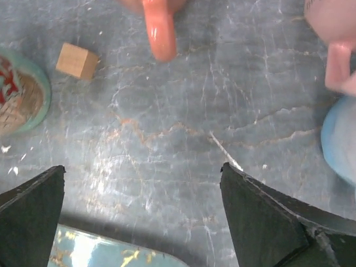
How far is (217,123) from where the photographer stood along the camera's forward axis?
0.26 meters

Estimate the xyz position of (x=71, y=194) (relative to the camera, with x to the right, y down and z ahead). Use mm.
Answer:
(-106, 61, 271)

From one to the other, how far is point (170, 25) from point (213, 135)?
0.11m

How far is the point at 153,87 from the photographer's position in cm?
26.0

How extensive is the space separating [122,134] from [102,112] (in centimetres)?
2.9

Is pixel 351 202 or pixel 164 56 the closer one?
pixel 164 56

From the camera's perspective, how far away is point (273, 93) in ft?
0.83

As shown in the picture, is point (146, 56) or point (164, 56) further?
point (146, 56)

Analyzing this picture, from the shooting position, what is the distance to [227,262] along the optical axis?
0.26 meters

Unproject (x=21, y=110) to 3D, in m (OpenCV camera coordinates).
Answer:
(-0.131, -0.019, 0.224)

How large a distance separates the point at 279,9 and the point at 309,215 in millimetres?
212

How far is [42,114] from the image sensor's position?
261mm

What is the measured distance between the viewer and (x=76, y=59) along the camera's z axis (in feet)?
0.79

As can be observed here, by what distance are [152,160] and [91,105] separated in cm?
7.9

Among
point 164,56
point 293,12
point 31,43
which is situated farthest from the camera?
point 31,43

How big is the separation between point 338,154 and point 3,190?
1.006 feet

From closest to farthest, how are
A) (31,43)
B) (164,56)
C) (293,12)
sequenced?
(164,56)
(293,12)
(31,43)

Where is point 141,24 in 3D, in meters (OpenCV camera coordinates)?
(-0.034, -0.100, 0.259)

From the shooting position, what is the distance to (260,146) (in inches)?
10.03

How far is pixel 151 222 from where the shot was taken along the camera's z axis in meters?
0.27

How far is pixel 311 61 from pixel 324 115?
1.83 inches

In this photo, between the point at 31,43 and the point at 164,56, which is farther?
the point at 31,43

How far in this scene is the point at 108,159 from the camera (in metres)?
0.27
